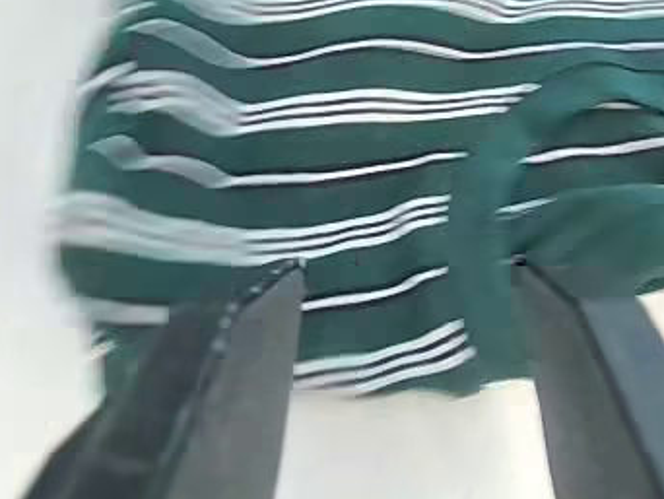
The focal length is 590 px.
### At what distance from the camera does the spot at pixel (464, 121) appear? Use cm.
18

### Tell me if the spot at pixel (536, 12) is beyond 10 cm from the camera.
Yes

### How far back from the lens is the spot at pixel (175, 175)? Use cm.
16

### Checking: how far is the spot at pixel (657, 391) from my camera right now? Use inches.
2

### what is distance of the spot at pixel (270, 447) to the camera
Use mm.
84

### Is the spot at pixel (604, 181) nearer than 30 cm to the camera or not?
Yes

